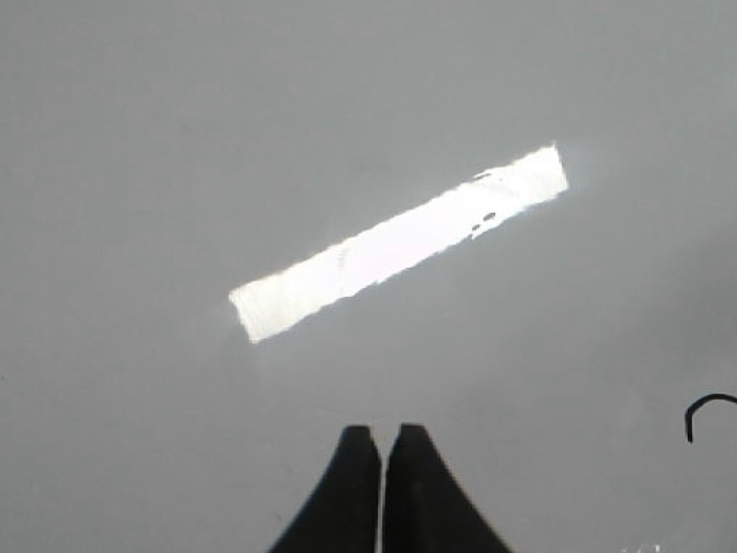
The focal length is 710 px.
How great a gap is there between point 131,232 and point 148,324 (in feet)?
0.155

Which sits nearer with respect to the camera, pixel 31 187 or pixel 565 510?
pixel 565 510

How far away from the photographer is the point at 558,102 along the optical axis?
1.219 feet

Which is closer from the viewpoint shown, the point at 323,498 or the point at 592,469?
the point at 323,498

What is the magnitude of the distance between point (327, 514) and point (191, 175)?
27.9 cm

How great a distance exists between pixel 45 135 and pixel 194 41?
90mm

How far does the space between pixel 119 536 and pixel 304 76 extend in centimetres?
23.3

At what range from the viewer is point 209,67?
37.2cm

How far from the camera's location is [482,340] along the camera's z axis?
0.309 m

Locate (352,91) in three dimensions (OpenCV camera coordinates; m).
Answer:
(-0.008, -0.095, 0.368)

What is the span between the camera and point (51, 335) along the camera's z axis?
0.303m

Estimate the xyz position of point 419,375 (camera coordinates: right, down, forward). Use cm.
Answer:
(2.1, 4.2, 30.1)

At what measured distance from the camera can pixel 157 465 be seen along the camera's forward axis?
28.1cm

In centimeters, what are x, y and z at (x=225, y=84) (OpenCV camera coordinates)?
(-7.3, -9.8, 36.6)

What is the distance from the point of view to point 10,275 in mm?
314

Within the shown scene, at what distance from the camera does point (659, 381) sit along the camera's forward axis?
11.95 inches

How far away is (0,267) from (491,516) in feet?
0.761

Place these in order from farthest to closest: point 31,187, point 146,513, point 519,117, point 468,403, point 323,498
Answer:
1. point 519,117
2. point 31,187
3. point 468,403
4. point 146,513
5. point 323,498

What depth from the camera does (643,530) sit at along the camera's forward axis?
0.909 feet

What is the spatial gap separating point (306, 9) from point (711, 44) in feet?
0.737

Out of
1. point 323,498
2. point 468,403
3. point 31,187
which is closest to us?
point 323,498

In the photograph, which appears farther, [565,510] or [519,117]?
[519,117]

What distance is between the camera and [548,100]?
1.220ft
